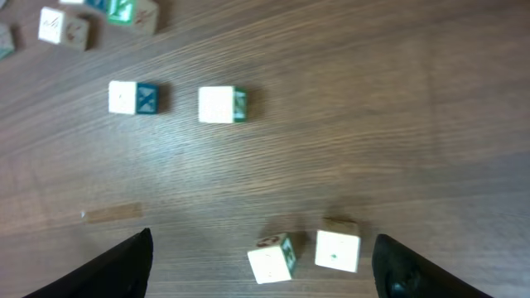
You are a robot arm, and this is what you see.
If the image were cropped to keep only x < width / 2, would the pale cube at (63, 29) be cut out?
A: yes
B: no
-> B
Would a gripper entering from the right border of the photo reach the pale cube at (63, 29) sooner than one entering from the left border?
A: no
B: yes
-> A
